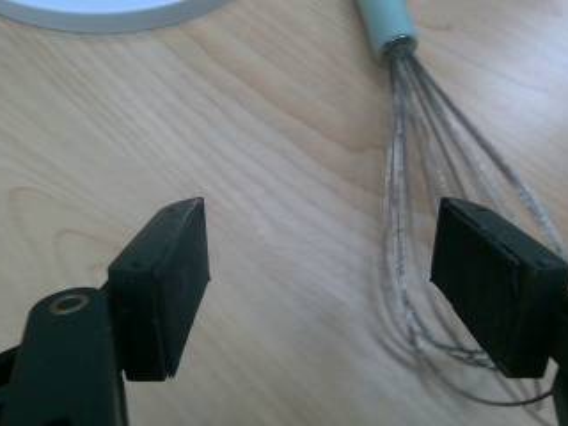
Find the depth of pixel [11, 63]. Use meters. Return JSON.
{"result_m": 0.194}
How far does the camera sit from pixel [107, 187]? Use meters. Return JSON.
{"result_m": 0.173}
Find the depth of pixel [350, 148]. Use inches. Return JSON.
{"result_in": 7.4}
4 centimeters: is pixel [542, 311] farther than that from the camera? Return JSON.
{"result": true}
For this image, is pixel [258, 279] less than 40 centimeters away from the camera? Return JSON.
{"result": true}
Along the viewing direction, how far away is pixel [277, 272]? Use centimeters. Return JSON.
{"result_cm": 16.3}
